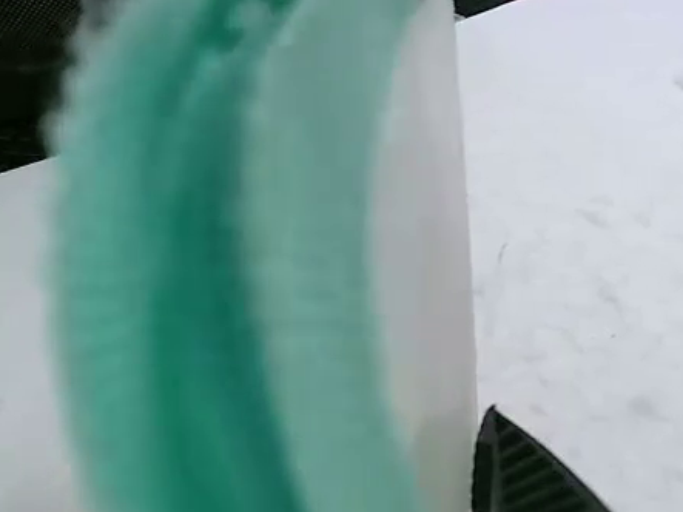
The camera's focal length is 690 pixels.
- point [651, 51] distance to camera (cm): 48.5
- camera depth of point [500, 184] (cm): 39.5
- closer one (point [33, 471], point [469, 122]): point [33, 471]
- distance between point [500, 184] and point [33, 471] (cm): 27.4
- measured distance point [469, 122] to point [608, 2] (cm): 19.9
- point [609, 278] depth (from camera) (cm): 33.1
